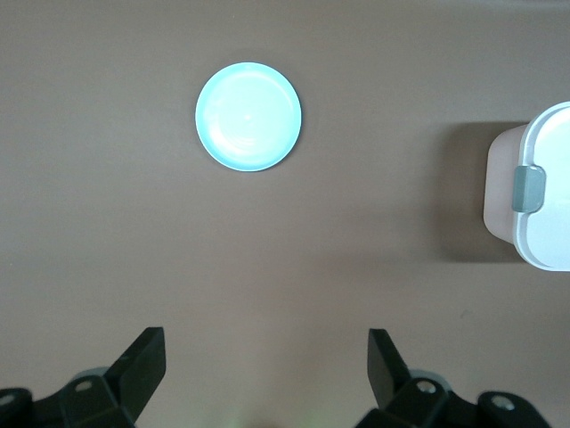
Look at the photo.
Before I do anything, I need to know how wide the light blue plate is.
18.6 cm
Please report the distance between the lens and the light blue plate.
61.0 cm
